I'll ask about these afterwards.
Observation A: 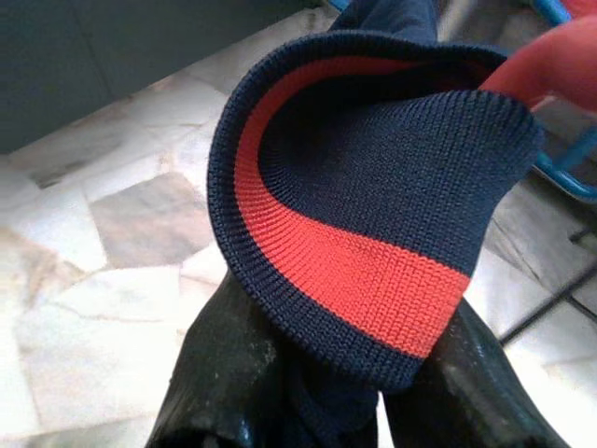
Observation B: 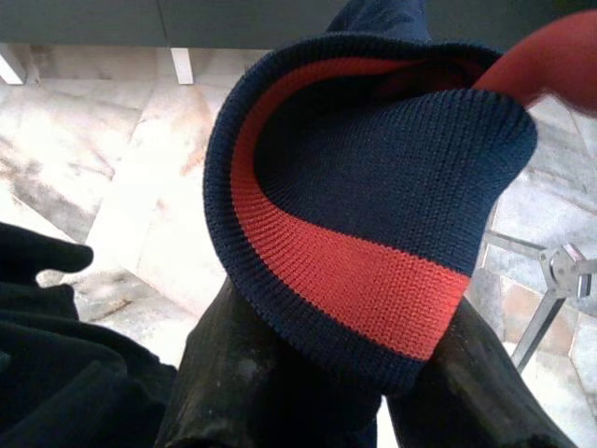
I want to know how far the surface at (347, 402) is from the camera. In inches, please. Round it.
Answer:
3 inches.
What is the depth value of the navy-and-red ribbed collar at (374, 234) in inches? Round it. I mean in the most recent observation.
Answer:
2 inches.
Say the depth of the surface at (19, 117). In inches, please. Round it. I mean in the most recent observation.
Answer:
32 inches.
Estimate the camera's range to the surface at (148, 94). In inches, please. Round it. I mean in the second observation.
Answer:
35 inches.
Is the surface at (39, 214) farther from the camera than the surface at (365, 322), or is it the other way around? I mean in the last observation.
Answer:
The surface at (39, 214).
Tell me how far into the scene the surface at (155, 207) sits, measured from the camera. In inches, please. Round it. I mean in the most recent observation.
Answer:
31 inches.
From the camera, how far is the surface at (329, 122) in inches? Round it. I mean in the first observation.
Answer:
3 inches.
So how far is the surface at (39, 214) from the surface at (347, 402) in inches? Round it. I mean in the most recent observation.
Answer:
34 inches.
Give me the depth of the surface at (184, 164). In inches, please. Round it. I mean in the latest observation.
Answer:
32 inches.
